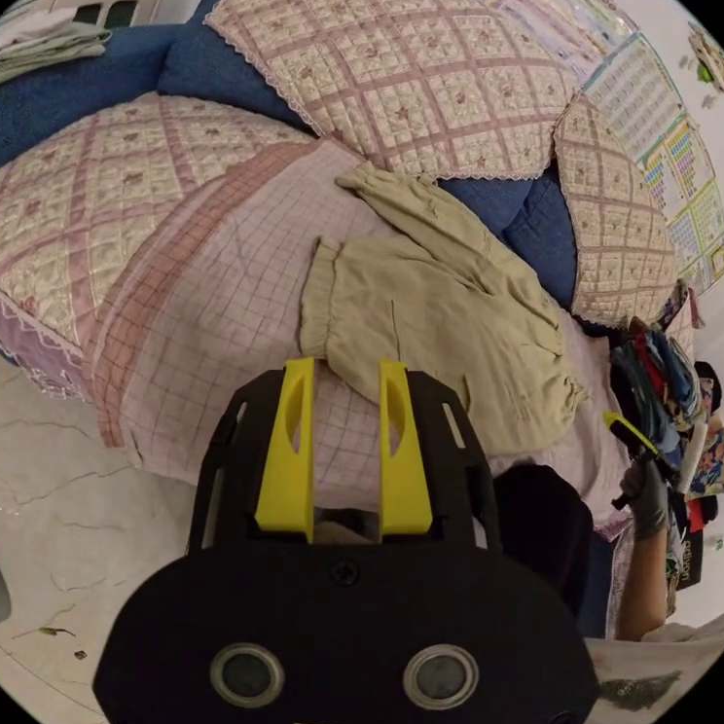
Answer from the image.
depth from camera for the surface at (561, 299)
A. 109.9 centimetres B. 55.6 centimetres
A.
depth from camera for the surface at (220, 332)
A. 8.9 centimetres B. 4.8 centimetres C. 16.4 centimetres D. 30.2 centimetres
D.
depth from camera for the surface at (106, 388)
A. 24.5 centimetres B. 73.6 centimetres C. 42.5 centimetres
A.
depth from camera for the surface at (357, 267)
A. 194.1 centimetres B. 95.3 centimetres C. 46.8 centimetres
C.
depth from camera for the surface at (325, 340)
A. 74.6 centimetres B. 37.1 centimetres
B.
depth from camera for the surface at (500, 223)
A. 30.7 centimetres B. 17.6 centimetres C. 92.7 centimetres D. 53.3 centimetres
C.
